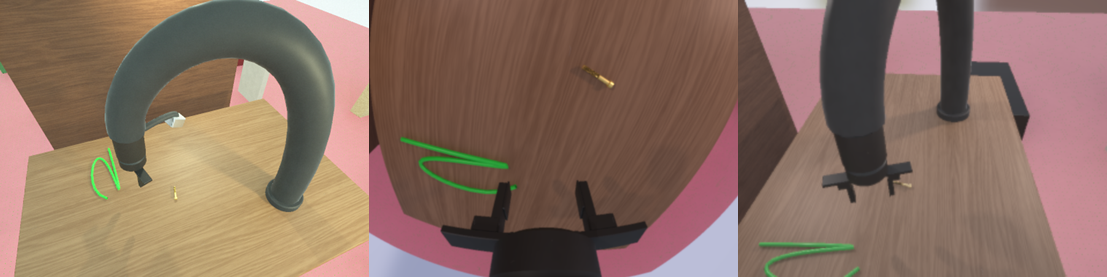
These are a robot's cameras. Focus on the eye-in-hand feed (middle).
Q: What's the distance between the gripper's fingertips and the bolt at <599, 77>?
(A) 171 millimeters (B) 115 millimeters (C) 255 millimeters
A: (B)
